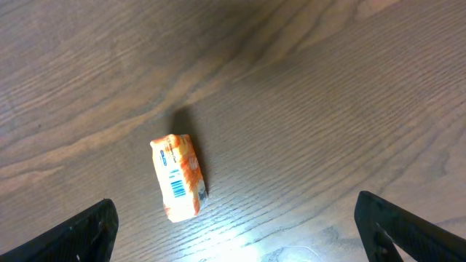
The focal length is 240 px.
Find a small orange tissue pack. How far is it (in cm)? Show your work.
Position in the image: (180, 178)
Edge pixels: (169, 134), (189, 217)
Size in the image = √((189 − 169)² + (217 − 134)²) = 85 px
Real size ≈ 7.4 cm
Depth = focal length × real size / size in the image = 240 × 7.4 / 85 = 20.9 cm
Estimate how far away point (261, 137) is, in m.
0.253
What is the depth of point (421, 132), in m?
0.239
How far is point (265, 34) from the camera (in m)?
0.255
